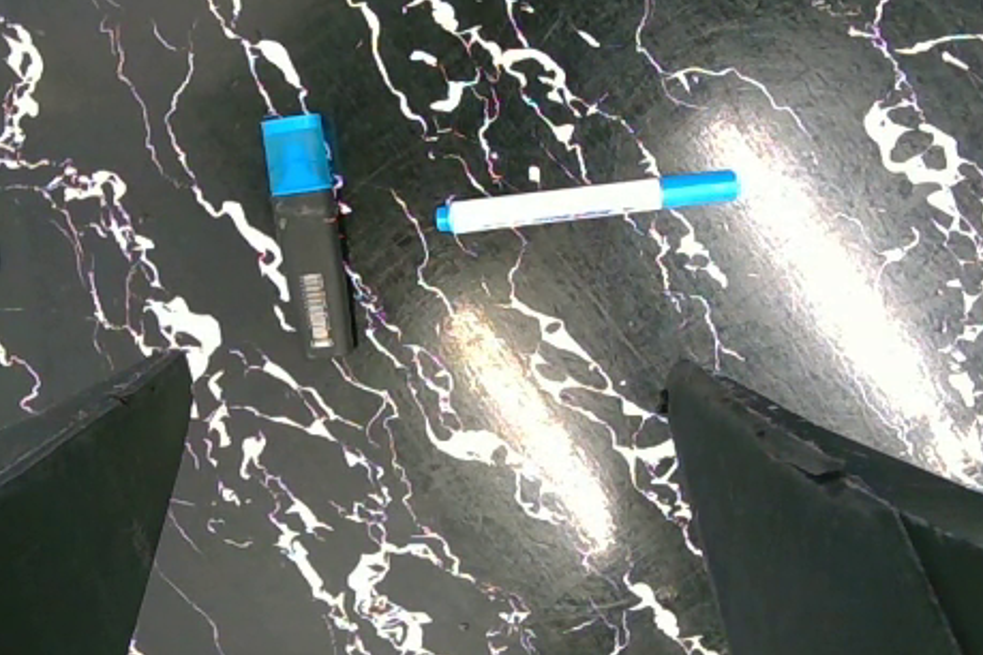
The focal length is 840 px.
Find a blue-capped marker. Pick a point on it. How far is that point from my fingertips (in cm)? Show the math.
Where the fingertips would meet: at (429, 369), depth ≈ 14.9 cm
Blue-capped marker: at (686, 189), depth ≈ 33.8 cm
Forward = object depth − fingertip depth = 33.8 − 14.9 = 18.9 cm
Right of the fingertips ≈ 10.2 cm
Down from the fingertips ≈ -4.8 cm
Total distance = √(forward² + right² + down²) = √(18.9² + 10.2² + (-4.8)²) = 22.0 cm
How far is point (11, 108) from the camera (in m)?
0.39
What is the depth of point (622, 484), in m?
0.36
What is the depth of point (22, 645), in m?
0.09
